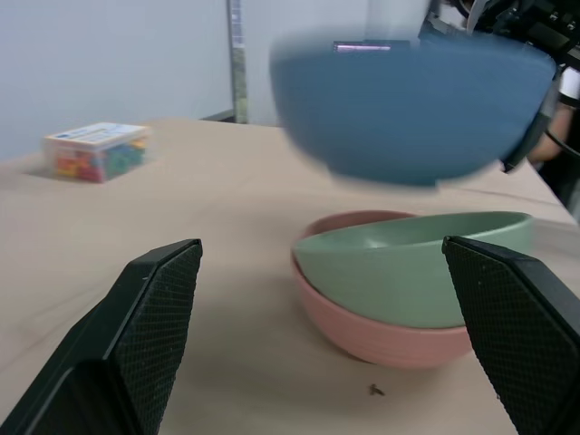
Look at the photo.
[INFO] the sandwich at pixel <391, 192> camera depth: not found
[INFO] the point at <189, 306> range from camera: 9.2cm
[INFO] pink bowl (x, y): <362, 335>
